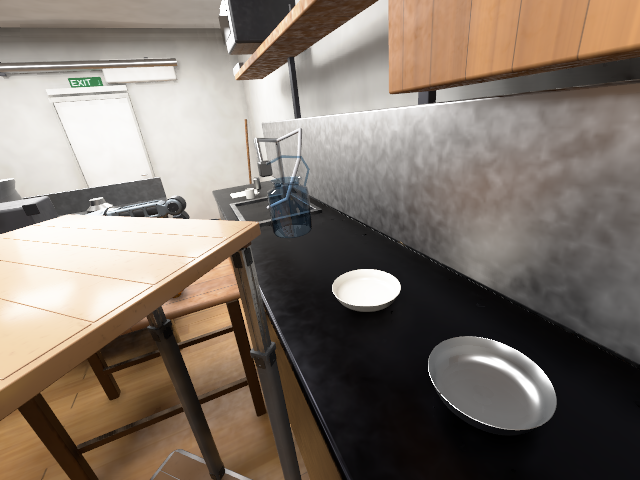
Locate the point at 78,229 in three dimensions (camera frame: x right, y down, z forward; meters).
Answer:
(-0.652, -0.028, 0.778)

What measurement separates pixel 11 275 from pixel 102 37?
202.70 inches

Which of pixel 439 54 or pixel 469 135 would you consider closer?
pixel 439 54

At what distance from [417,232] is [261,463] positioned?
138.5cm

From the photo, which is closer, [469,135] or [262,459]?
[469,135]

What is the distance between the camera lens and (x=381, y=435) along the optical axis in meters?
0.652

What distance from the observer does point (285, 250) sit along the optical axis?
5.358 ft

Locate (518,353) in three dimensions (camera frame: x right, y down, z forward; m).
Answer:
(0.505, 0.289, 0.733)

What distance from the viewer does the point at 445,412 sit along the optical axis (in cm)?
68.6

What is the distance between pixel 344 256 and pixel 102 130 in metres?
4.700

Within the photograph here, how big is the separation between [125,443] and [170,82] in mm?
4763

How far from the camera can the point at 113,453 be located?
62.07 inches

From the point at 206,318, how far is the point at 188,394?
1638 mm

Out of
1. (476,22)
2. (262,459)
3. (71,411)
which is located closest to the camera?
(476,22)

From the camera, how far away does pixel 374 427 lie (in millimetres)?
670

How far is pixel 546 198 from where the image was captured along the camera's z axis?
0.773 metres

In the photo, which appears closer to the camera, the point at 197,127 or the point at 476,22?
the point at 476,22

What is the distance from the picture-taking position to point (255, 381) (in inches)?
62.51

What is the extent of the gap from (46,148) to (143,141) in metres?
1.249

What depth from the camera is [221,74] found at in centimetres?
472.2

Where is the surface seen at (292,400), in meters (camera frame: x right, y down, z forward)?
(-0.117, 0.683, 1.226)

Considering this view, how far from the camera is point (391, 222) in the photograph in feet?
4.777

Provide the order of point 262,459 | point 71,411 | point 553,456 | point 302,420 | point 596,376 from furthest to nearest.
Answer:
point 71,411 → point 262,459 → point 302,420 → point 596,376 → point 553,456
